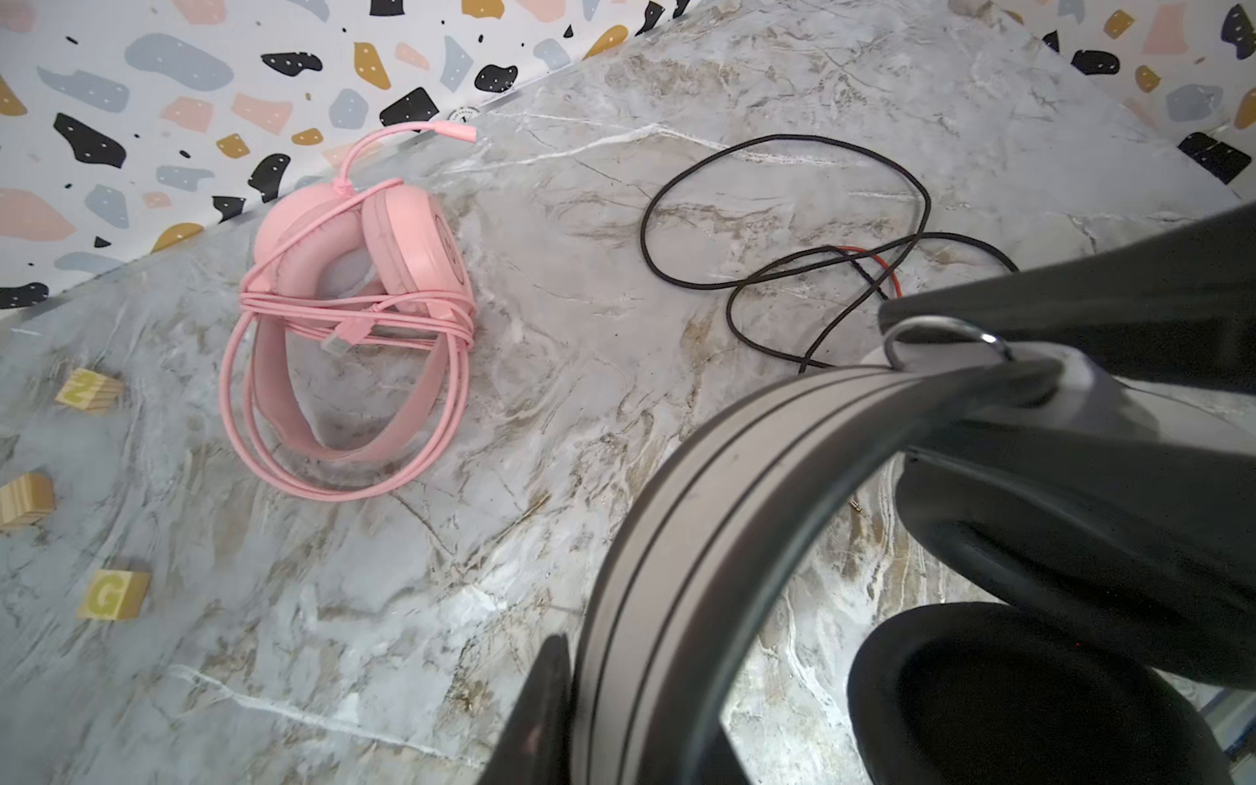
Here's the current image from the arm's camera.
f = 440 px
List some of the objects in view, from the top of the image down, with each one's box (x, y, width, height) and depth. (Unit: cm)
pink headset: [219, 121, 257, 380]; 30.8 cm
small wooden cube: [77, 570, 74, 50]; 31.2 cm

